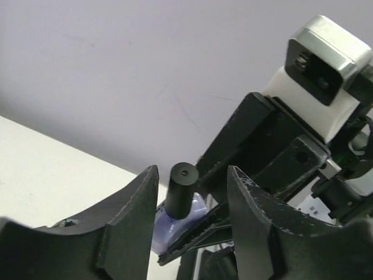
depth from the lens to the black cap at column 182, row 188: 14 centimetres
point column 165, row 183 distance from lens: 85 centimetres
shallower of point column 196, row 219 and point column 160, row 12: point column 196, row 219
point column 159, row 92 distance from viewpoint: 70 centimetres
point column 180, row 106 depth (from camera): 71 centimetres
